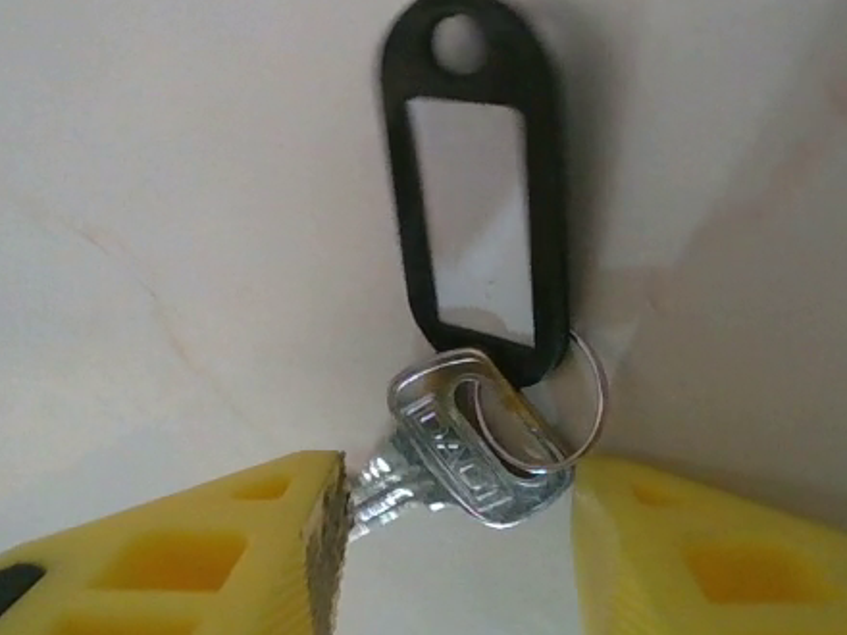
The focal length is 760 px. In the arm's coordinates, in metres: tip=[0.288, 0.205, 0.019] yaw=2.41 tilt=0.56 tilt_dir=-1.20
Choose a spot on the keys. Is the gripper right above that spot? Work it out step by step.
Keys: pixel (459, 455)
Spot straight below the gripper: (478, 472)
Offset right in the image ~ -0.003 m
Offset up in the image ~ 0.002 m
Image right, in the arm's axes = (cos(yaw), sin(yaw)) = (cos(2.41), sin(2.41)) = (-0.744, 0.668)
Image up, in the arm's axes = (-sin(yaw), cos(yaw)) = (-0.668, -0.744)
Move = offset right * image right + offset up * image up = -0.003 * (-0.744, 0.668) + 0.002 * (-0.668, -0.744) = (0.001, -0.003) m
New position = tip + move = (0.288, 0.205) + (0.001, -0.003) = (0.289, 0.202) m
Length of the move = sqrt(0.001**2 + (-0.003)**2) = 0.003 m
Lined up (within 0.02 m)? 0.003 < 0.02, so yes
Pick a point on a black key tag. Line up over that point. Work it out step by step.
Black key tag: pixel (474, 191)
Spot straight below the gripper: (478, 472)
Offset right in the image ~ -0.003 m
Offset up in the image ~ 0.036 m
Image right, in the arm's axes = (cos(yaw), sin(yaw)) = (cos(2.41), sin(2.41)) = (-0.744, 0.668)
Image up, in the arm's axes = (-sin(yaw), cos(yaw)) = (-0.668, -0.744)
Move = offset right * image right + offset up * image up = -0.003 * (-0.744, 0.668) + 0.036 * (-0.668, -0.744) = (-0.022, -0.029) m
New position = tip + move = (0.288, 0.205) + (-0.022, -0.029) = (0.266, 0.176) m
Length of the move = sqrt((-0.022)**2 + (-0.029)**2) = 0.036 m
Lined up before the move (within 0.02 m)? 0.036 >= 0.02, so no
